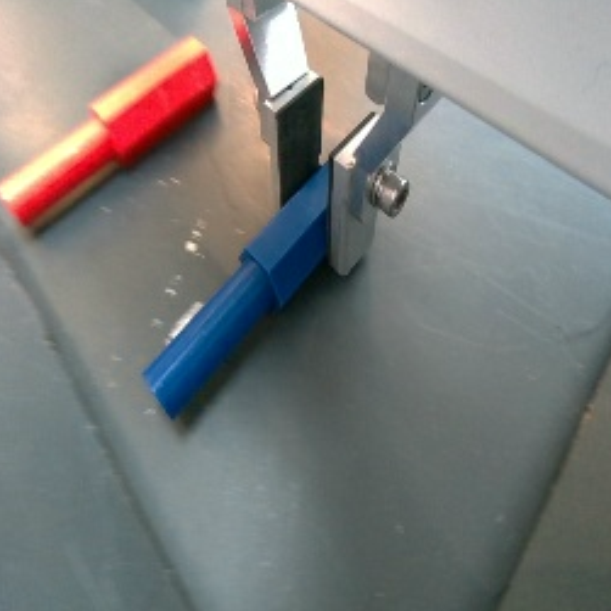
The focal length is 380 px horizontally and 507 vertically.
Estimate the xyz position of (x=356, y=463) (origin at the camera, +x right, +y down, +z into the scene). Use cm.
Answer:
(1.6, 3.8, 12.1)

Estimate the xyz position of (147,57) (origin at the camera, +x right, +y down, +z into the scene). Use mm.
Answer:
(-89, -105, 211)

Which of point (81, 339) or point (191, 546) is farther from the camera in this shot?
point (81, 339)

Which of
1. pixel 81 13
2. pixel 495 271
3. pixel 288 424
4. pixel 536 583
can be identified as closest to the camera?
pixel 536 583

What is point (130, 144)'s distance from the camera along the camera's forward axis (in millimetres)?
167

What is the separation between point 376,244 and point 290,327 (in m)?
0.045

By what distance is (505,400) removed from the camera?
0.129m

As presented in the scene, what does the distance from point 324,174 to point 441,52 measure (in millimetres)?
91

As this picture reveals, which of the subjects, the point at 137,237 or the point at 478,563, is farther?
the point at 137,237

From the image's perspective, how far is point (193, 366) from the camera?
12.8 centimetres

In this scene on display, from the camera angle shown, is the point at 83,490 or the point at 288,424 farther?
the point at 288,424

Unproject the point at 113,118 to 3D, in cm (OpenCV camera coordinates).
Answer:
(-8.3, -6.0, 16.0)

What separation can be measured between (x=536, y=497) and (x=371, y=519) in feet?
0.169

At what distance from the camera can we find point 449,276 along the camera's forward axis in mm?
149

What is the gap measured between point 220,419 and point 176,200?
8.0 cm

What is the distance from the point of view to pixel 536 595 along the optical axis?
0.320 feet

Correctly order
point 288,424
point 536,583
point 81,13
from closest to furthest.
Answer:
point 536,583 < point 288,424 < point 81,13

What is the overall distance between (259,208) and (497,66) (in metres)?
0.115

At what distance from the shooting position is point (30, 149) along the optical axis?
182 mm

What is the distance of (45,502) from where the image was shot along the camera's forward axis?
0.096 meters

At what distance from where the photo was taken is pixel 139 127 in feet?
0.550

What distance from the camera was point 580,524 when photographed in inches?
4.02

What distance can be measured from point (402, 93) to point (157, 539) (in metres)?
0.123
